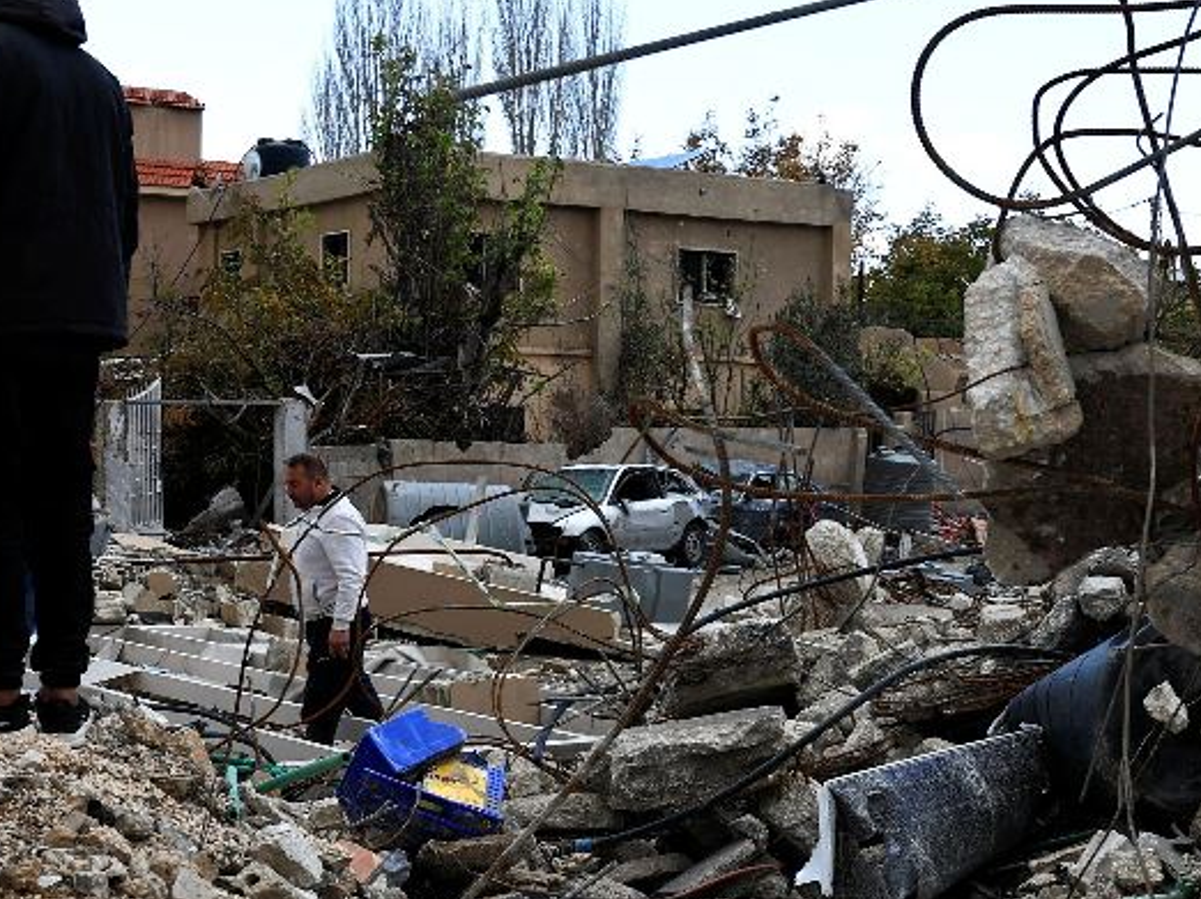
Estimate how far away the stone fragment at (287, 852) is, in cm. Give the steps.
Edges: (257, 831), (324, 876)
True span ≈ 18.8 cm
Span in the image = √((324 − 257)² + (876 − 831)²) = 81 px
Focal length ≈ 1950 px
Depth = focal length × true span ÷ span in the image = 1950 × 18.8 ÷ 81 = 452.6 cm
